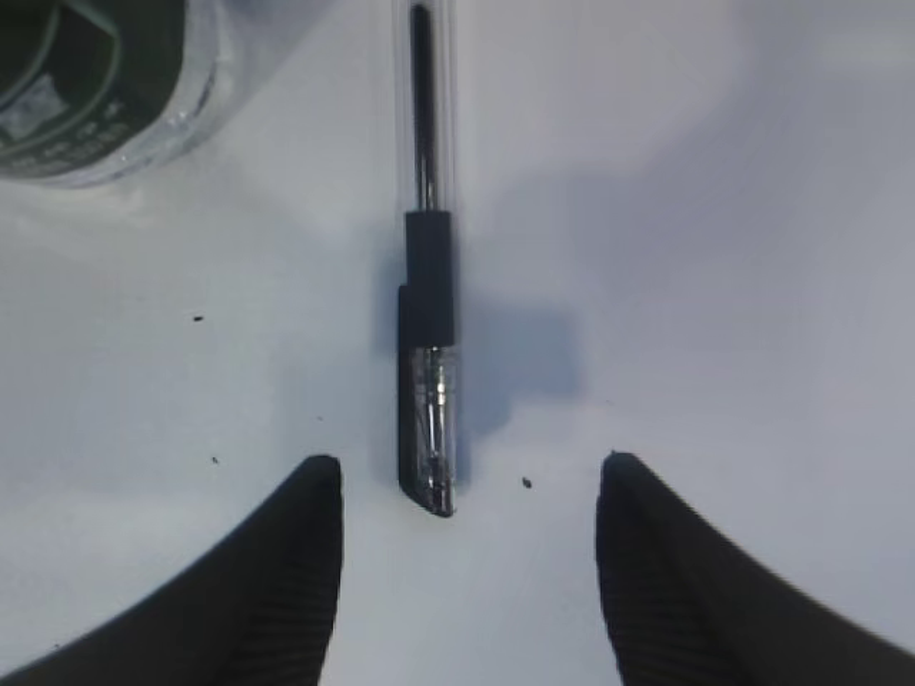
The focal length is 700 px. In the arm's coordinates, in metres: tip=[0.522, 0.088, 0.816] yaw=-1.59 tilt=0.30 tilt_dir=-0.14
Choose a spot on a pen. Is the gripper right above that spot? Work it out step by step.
Pen: at (431, 287)
Where the gripper would land: (461, 451)
Gap right in the image ≈ -0.008 m
Gap up in the image ≈ 0.037 m
Image right, in the arm's axes = (cos(yaw), sin(yaw)) = (cos(-1.59), sin(-1.59)) = (-0.019, -1.000)
Image up, in the arm's axes = (-sin(yaw), cos(yaw)) = (1.000, -0.019)
Move = gap right × image right + gap up × image up = -0.008 × (-0.019, -1.000) + 0.037 × (1.000, -0.019) = (0.037, 0.007) m
Goal = tip + move = (0.522, 0.088) + (0.037, 0.007) = (0.559, 0.095) m
Length of the move = √(0.037² + 0.007²) = 0.038 m
Lined up (within 0.02 m)? 0.038 ≥ 0.02, so no
